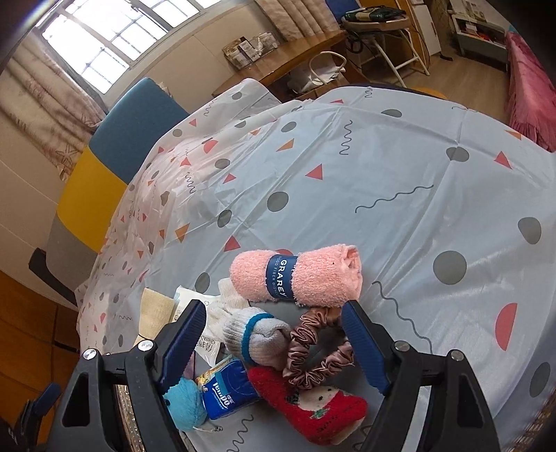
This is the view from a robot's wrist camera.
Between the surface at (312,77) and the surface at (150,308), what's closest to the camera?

surface at (150,308)

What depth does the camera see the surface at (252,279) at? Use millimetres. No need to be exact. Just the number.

189

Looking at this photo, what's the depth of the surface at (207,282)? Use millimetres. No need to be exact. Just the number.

281

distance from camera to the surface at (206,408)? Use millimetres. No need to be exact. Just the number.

162

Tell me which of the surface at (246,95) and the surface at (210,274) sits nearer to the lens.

surface at (210,274)

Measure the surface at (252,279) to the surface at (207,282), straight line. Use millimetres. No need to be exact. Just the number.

119

